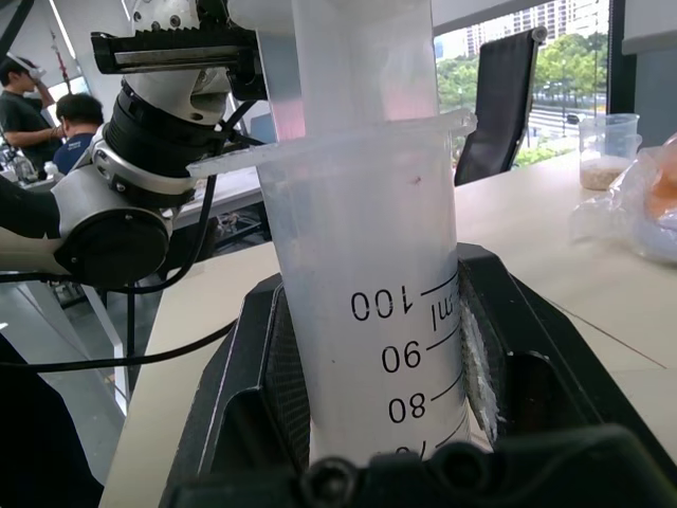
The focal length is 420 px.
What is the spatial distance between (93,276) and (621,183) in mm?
485

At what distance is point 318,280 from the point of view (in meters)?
0.072

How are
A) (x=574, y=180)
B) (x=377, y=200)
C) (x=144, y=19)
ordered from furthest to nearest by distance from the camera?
(x=574, y=180)
(x=144, y=19)
(x=377, y=200)

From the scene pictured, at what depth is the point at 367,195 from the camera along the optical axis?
0.219ft

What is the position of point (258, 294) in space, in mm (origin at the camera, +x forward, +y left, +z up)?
(83, 15, -8)

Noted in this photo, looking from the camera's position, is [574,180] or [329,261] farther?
[574,180]

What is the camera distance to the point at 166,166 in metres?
0.242

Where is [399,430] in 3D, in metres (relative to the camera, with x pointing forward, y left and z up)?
(0.077, -0.012, -0.033)

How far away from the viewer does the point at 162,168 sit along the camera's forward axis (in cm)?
24.2

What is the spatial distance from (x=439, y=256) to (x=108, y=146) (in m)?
0.228

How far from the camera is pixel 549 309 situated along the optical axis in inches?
2.61

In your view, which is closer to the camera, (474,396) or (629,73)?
(474,396)

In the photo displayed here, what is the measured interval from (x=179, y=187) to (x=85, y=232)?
58 mm

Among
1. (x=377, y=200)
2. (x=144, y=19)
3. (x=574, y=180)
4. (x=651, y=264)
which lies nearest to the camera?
(x=377, y=200)

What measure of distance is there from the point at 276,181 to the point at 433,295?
0.033 meters

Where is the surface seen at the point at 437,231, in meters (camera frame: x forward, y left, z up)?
(0.072, -0.018, 0.004)

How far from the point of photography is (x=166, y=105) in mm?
220

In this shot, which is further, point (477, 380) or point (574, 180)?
point (574, 180)

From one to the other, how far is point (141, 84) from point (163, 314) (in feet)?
1.188

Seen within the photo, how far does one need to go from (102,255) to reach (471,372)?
237 mm

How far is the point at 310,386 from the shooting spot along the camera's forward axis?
80 millimetres

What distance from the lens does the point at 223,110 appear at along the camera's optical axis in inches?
9.48

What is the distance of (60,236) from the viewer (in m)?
0.247
